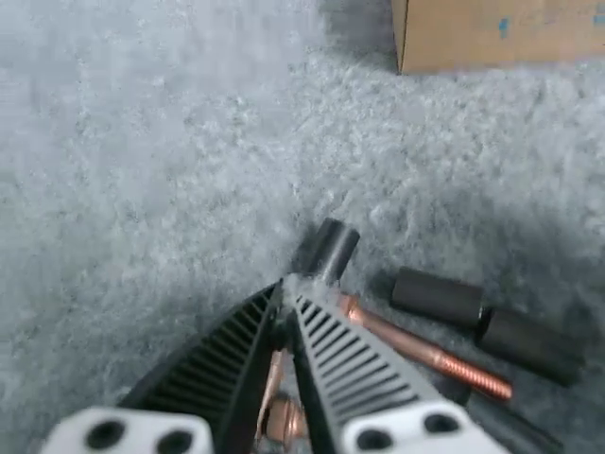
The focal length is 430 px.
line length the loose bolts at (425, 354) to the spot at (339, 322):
7.0 cm
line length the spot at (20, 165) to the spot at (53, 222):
4.8 cm
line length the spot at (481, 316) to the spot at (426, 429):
10.5 cm
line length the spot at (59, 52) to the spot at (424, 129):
23.6 cm
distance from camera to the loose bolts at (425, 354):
16.5 cm
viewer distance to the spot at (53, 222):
22.3 cm
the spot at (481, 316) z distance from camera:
16.8 cm
